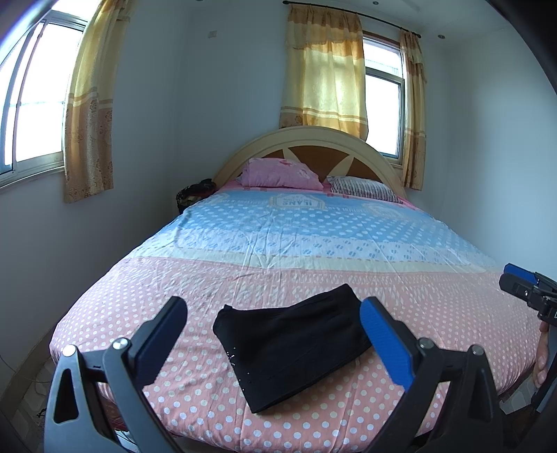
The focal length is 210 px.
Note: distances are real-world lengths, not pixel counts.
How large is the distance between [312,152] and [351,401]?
1917 millimetres

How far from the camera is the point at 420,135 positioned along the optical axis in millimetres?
1576

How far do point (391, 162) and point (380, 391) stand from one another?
2195 millimetres

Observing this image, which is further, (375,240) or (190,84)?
(190,84)

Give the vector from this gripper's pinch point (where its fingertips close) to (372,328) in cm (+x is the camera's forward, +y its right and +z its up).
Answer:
(-3.7, 5.2, -1.2)

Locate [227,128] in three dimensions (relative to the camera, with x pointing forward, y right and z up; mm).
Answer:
(1826, -424, 1046)

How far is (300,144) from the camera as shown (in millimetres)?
1806

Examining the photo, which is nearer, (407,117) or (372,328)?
(372,328)

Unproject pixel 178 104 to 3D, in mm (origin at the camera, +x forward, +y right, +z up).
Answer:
(1710, -950, 1359)

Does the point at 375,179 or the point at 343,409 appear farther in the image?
the point at 375,179

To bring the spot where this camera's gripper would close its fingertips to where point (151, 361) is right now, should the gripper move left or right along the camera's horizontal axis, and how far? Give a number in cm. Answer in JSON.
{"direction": "left", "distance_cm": 4.8}

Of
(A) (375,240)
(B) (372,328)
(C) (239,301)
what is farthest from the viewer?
(A) (375,240)

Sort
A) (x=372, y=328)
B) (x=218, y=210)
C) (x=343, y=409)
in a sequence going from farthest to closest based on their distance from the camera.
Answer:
(x=218, y=210) → (x=343, y=409) → (x=372, y=328)

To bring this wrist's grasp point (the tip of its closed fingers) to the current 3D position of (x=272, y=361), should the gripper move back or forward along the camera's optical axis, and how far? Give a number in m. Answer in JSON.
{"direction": "forward", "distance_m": 0.130}

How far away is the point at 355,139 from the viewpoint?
173.9cm

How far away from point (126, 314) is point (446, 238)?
4.460ft

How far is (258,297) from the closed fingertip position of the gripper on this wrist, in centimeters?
32.8

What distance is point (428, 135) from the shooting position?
162.8 centimetres

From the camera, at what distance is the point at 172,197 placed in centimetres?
202.6

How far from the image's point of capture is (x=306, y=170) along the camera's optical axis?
1.580 m

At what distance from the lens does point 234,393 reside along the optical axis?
0.237 metres

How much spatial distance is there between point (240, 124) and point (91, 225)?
1.539 metres

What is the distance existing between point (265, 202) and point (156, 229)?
1.183 metres

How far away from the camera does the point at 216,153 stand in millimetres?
1918

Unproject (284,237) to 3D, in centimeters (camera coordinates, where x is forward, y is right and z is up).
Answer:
(74.3, 4.2, 0.2)

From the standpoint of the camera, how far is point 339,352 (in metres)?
0.284

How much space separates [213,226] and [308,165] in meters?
1.372
